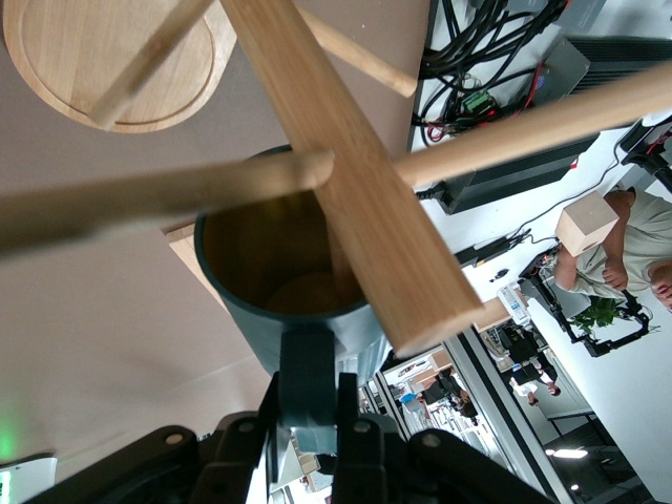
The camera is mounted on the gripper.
What's the camera depth reading for the peg at (159, 201) (centimetres)? Roughly is fine.

approx. 8 centimetres

What is the direct line distance between the spot at pixel (301, 309) and the peg at (159, 201) (centimetres)? Roughly is fine.

approx. 15 centimetres

Depth-wise, which is further back, the spot at pixel (156, 402) or the spot at pixel (315, 110)?

the spot at pixel (156, 402)

What's the front-to-back distance from the spot at pixel (485, 161) to the spot at pixel (316, 256), relative to the camera (centimetres)? Roughly is fine.

approx. 12 centimetres

